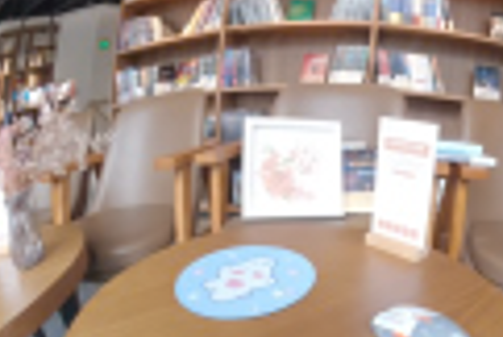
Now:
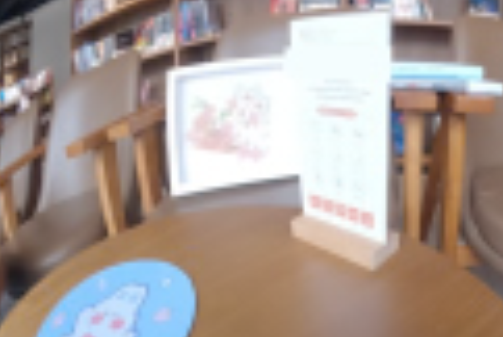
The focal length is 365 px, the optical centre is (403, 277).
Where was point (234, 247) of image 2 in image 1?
[328, 245]
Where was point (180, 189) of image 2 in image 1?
[250, 213]
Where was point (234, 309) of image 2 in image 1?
[340, 273]
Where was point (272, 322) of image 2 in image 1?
[364, 279]
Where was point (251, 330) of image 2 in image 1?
[353, 281]
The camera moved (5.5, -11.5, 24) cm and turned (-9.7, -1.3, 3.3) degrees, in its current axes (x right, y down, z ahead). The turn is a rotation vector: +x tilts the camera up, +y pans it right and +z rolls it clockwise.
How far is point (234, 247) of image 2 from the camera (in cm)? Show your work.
Match in image 1: (328, 245)
Lens distortion: too large to triangulate
Depth ~ 34.2 cm
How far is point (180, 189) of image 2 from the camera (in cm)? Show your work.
Match in image 1: (250, 213)
Lens distortion: too large to triangulate
Depth ~ 62.8 cm
